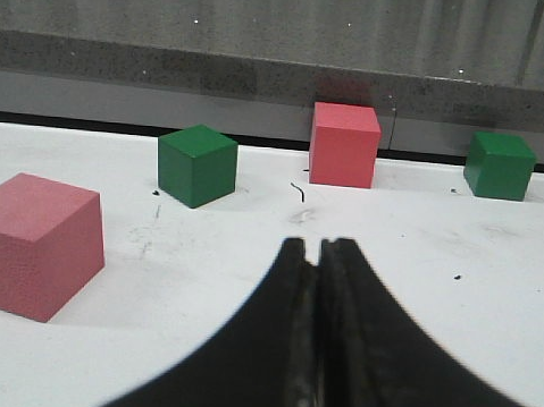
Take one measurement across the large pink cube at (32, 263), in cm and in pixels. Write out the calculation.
True size ≈ 9.2 cm
Edges: (32, 175), (32, 319)
Size in the image = 319 - 175 = 144 px
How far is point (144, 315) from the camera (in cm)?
35.0
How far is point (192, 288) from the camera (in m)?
0.378
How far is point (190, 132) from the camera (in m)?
0.484
